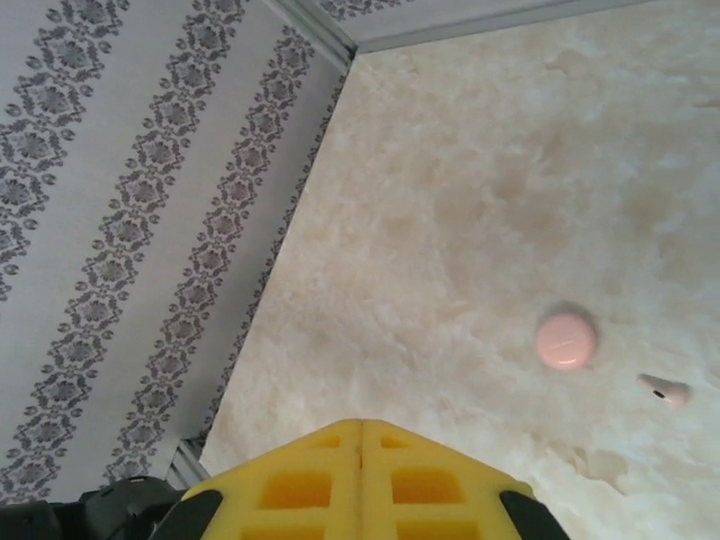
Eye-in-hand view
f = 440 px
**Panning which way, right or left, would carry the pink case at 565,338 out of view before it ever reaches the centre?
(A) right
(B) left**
B

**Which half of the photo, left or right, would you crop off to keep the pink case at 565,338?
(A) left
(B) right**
A

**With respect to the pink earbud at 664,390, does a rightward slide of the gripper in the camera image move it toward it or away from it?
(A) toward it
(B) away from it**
A

